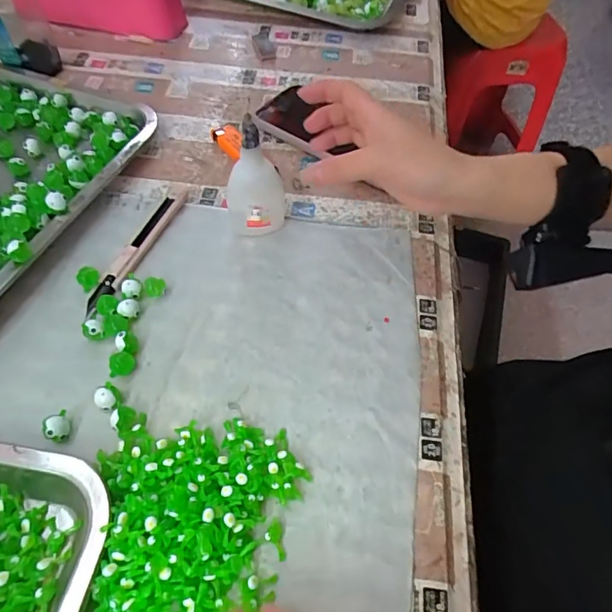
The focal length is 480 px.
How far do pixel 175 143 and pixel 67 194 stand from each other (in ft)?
0.401

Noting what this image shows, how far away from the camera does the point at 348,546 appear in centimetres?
26.6

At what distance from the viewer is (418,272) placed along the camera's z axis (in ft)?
1.247

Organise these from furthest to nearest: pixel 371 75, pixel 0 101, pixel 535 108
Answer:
1. pixel 535 108
2. pixel 371 75
3. pixel 0 101

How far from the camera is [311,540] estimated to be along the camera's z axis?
267mm

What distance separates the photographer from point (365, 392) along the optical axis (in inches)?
12.58

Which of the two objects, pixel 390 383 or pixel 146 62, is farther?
pixel 146 62

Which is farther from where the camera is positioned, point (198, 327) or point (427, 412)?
point (198, 327)

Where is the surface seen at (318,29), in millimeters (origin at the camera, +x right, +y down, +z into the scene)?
(15, -338, 587)

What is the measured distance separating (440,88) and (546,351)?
946 mm

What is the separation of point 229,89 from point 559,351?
1.099m

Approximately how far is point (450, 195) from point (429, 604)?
244mm

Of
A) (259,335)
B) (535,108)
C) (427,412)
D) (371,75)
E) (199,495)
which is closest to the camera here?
(199,495)

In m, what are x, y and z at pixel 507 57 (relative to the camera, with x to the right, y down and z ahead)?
(0.517, -0.639, 1.235)

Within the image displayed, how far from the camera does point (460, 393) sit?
0.330m

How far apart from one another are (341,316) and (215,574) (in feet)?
0.609

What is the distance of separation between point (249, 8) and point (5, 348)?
51.6 centimetres

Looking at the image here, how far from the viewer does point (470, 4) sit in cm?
103.0

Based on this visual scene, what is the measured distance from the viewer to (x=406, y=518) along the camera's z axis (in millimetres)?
273

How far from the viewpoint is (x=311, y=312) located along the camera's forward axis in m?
0.356

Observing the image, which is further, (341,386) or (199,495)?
(341,386)

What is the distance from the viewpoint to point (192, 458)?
11.10 inches

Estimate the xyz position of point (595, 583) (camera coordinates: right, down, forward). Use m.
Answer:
(0.159, 0.153, 0.264)
